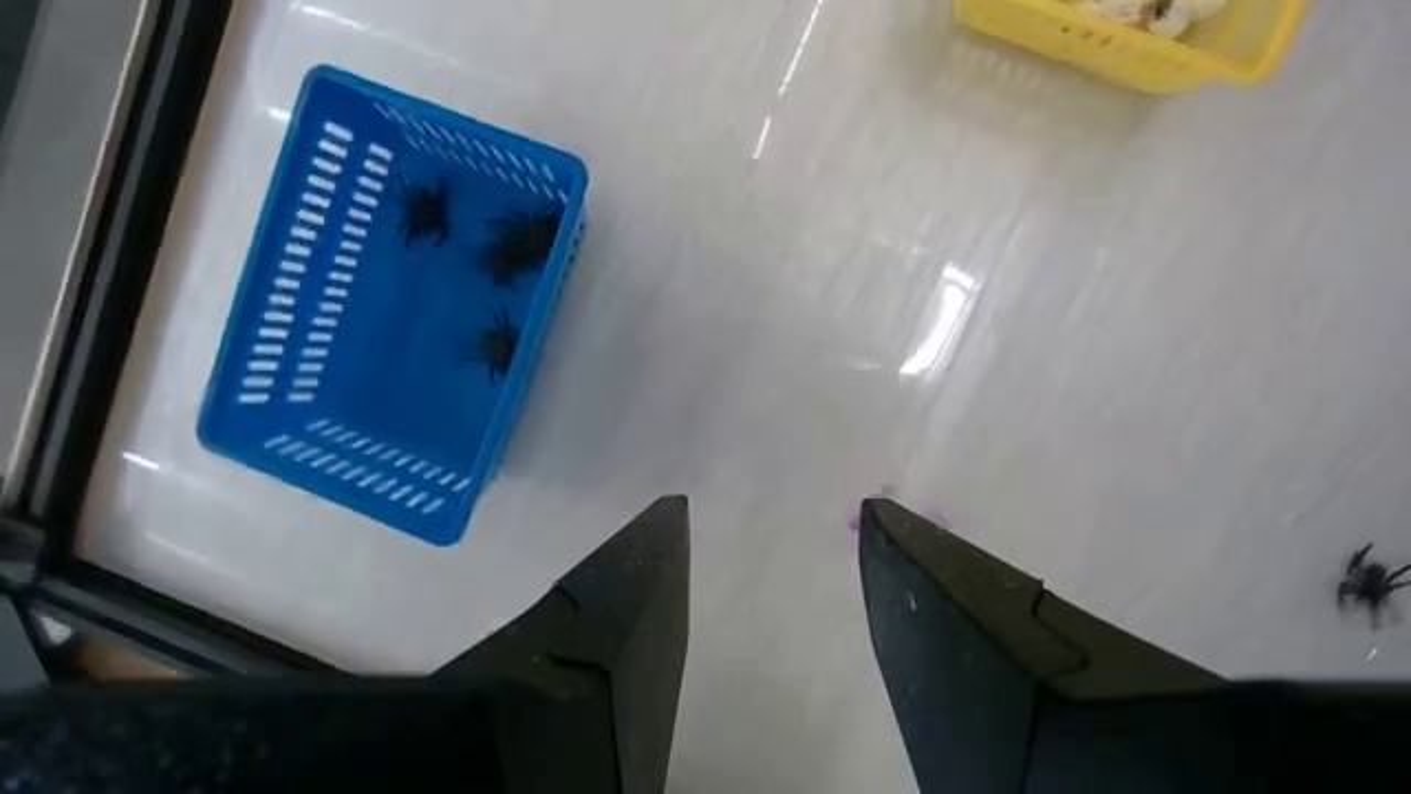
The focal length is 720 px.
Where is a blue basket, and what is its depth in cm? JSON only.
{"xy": [334, 444], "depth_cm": 30.1}
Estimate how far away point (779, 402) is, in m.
0.308
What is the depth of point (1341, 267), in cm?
28.3
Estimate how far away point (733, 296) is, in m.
0.307
